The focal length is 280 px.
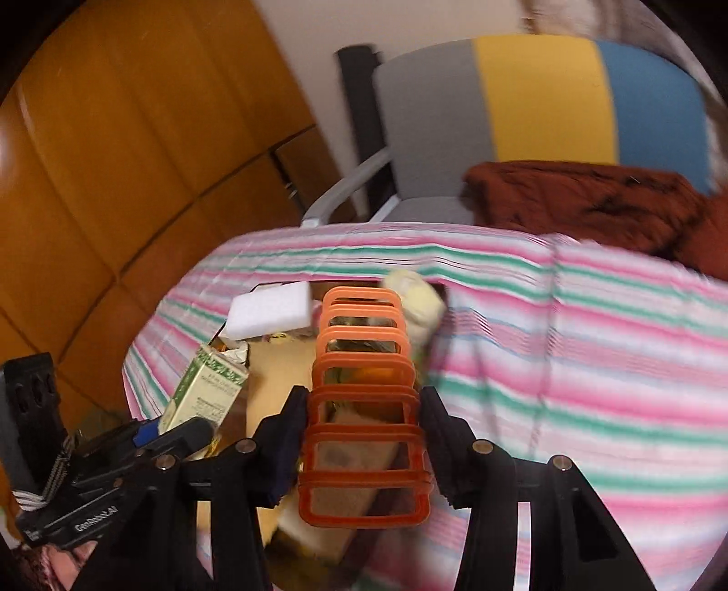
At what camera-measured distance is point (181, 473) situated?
0.061 meters

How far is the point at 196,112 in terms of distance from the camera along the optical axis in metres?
0.672

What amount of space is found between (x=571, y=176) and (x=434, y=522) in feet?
2.664

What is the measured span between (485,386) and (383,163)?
0.869 m

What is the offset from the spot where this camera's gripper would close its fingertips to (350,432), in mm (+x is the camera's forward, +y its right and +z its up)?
(-30, -6, -6)

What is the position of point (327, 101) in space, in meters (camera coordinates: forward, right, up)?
(1.045, -0.168, 1.051)

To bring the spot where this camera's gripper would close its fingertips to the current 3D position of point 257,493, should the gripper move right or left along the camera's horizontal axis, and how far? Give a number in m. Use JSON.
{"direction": "left", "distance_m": 0.030}

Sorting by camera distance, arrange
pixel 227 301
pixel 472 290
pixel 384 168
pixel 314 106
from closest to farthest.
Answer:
pixel 472 290 → pixel 227 301 → pixel 384 168 → pixel 314 106

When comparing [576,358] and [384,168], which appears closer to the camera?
[576,358]

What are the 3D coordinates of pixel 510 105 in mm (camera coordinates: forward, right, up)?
(523, 410, 592)

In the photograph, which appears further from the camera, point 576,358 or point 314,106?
point 314,106

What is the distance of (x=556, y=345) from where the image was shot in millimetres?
208

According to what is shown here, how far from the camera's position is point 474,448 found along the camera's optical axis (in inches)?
2.85

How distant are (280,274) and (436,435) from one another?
445mm

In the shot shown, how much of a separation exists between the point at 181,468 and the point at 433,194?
3.217 feet

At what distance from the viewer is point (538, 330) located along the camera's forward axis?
22.9cm

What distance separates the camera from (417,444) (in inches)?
3.99

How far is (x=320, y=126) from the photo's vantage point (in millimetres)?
1180

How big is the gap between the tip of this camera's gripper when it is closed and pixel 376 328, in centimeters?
3.3

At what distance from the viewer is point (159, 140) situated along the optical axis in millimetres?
601

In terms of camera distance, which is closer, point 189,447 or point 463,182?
point 189,447

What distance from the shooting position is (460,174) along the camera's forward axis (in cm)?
76.4

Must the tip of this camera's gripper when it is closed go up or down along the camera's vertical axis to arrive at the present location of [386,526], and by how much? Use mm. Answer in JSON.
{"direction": "down", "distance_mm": 39}

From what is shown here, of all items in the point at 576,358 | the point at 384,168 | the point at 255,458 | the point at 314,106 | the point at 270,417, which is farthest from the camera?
the point at 314,106

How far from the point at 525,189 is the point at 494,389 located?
2.036 feet

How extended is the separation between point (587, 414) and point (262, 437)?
0.751ft

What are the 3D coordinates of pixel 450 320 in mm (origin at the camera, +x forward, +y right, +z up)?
(271, 88, -2)
